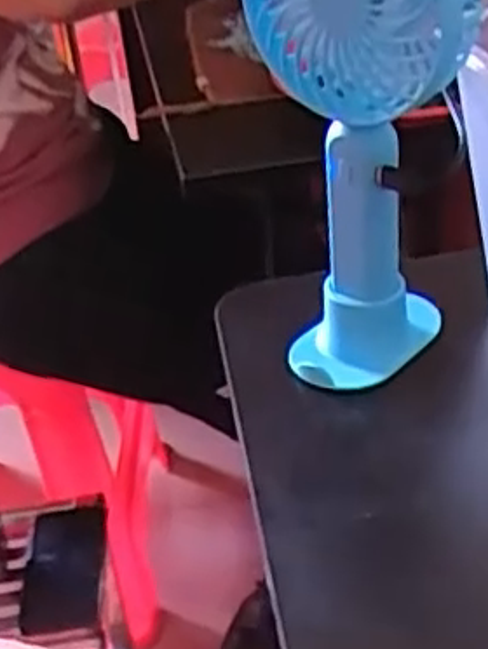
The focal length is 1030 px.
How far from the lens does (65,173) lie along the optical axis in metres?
1.026

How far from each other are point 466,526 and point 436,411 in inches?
2.70

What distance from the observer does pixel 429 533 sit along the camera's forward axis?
0.405 m

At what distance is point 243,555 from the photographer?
1497 millimetres

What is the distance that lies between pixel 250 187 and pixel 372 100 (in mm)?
321

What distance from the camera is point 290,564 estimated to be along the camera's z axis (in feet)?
1.302

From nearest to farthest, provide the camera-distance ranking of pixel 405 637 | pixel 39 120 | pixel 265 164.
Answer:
pixel 405 637, pixel 265 164, pixel 39 120

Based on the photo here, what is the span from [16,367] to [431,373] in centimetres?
66.9

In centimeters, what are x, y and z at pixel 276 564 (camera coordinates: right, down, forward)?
(1.3, 9.3, 39.9)

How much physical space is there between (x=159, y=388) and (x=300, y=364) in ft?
2.061

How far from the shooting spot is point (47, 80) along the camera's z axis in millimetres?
1027

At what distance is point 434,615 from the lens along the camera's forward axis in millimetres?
374

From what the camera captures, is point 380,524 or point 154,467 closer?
point 380,524

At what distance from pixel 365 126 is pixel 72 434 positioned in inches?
32.69

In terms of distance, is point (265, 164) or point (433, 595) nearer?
point (433, 595)

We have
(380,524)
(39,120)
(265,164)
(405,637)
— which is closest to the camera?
(405,637)

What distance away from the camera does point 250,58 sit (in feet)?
2.788

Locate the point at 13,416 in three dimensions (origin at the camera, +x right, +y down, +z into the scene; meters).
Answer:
(-0.334, 0.134, 1.526)

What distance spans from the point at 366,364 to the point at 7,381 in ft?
2.416

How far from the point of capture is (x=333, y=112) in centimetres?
42.9

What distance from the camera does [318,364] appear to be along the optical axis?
478 mm

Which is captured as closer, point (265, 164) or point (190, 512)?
point (265, 164)

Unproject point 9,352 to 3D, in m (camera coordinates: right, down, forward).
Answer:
(-0.238, 0.028, 1.070)
